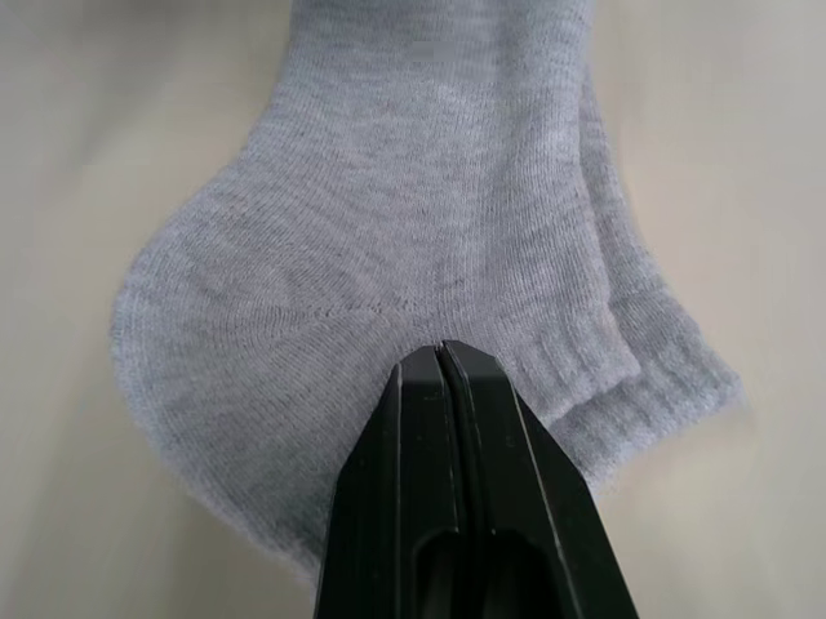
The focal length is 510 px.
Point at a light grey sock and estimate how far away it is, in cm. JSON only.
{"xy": [400, 209], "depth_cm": 11.5}
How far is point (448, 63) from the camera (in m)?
0.13
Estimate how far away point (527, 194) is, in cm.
10.8
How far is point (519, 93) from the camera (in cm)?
12.1
